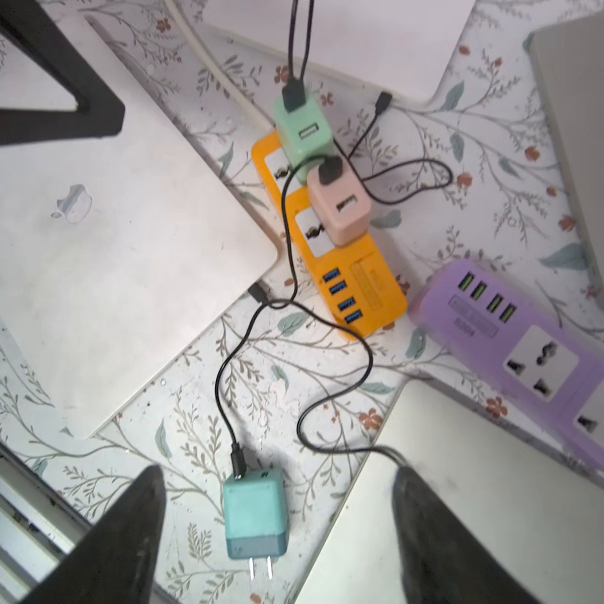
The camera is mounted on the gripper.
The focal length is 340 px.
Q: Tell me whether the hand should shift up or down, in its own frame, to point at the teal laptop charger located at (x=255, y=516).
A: Down
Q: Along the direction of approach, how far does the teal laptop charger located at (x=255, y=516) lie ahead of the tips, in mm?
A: 82 mm
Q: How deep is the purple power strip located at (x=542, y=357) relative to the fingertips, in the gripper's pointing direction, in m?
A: 0.117 m
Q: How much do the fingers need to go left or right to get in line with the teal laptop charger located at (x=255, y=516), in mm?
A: Left 17 mm
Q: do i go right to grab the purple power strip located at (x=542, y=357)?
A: Yes
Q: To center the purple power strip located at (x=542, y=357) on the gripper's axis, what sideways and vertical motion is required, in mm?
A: Right 168 mm, then down 42 mm
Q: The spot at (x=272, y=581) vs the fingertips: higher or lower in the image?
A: Lower
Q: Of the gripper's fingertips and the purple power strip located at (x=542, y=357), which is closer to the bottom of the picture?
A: The gripper's fingertips
